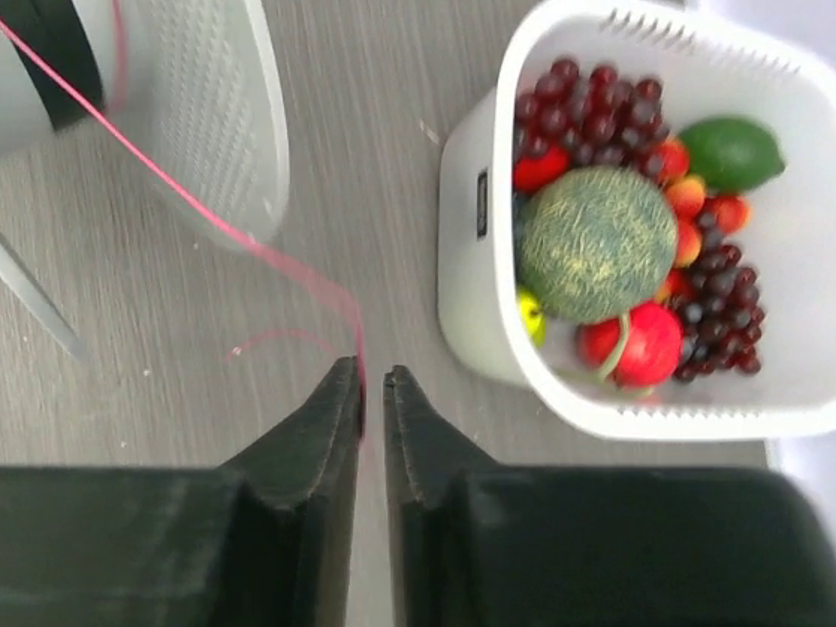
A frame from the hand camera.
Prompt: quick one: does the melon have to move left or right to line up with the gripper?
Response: Left.

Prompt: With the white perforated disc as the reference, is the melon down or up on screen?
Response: Down.

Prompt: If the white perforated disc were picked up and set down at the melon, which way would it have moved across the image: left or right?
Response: Right.

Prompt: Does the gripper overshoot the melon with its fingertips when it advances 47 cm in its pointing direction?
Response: Yes.

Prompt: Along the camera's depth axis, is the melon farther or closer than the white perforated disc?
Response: Farther.

